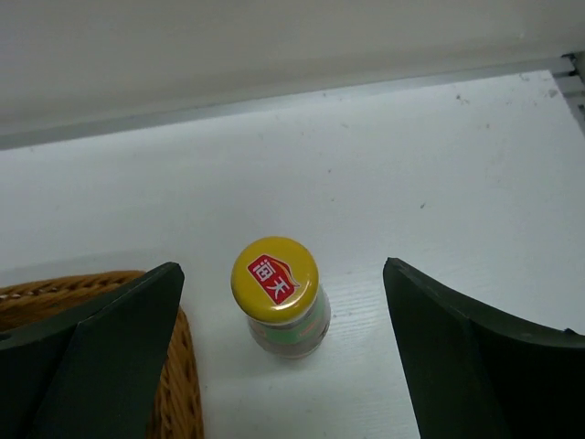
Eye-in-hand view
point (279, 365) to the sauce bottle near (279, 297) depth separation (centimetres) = 16.7
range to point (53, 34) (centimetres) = 30.5
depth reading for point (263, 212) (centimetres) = 34.8
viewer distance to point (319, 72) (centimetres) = 39.5
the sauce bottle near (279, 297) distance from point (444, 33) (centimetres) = 36.1
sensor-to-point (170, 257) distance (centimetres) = 33.4
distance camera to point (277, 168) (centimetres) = 36.5
